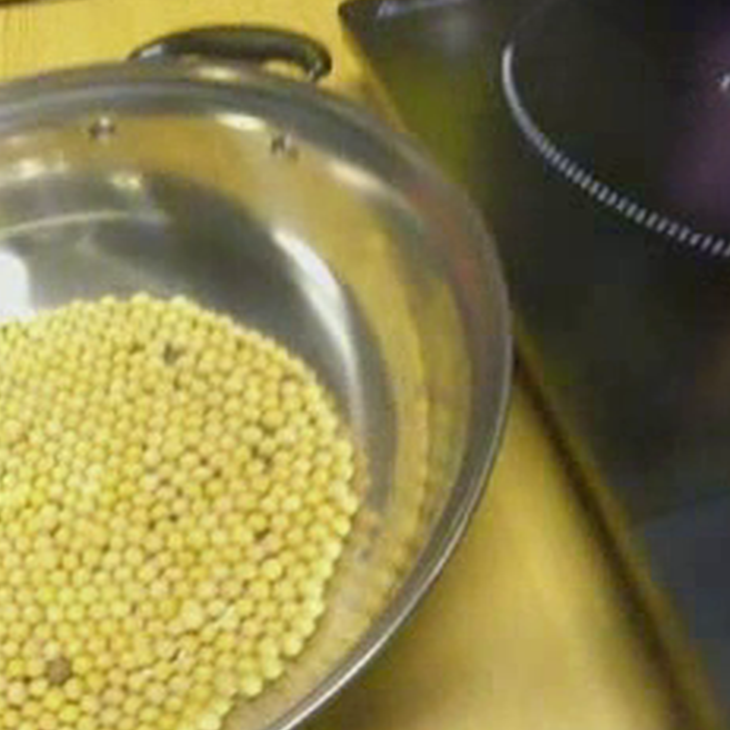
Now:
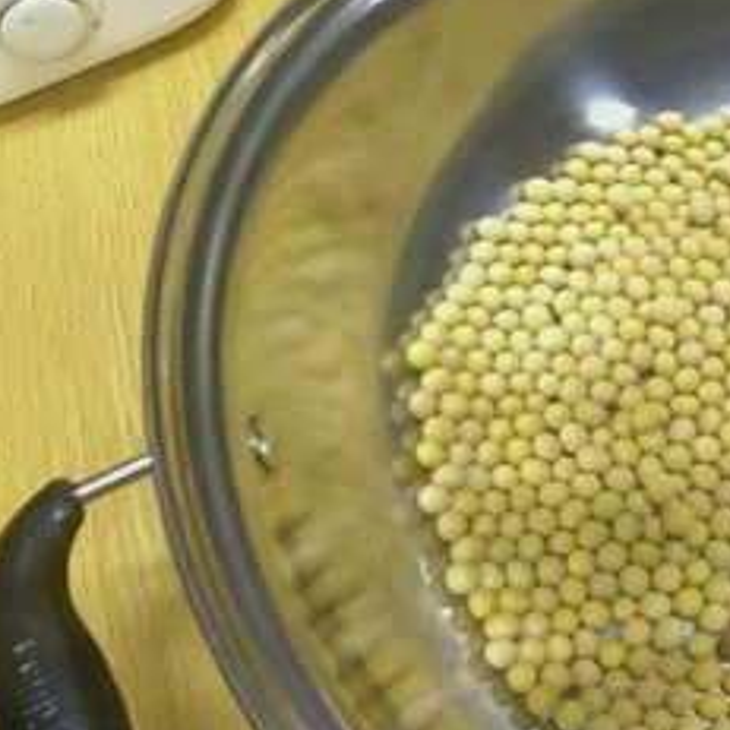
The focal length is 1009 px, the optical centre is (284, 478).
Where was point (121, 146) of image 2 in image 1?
out of view
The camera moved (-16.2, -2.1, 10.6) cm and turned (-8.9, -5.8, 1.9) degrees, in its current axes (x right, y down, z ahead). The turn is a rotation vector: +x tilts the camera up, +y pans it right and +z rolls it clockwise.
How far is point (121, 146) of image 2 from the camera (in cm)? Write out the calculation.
Match in image 1: out of view, so can't triangulate
Depth ≈ 27.8 cm
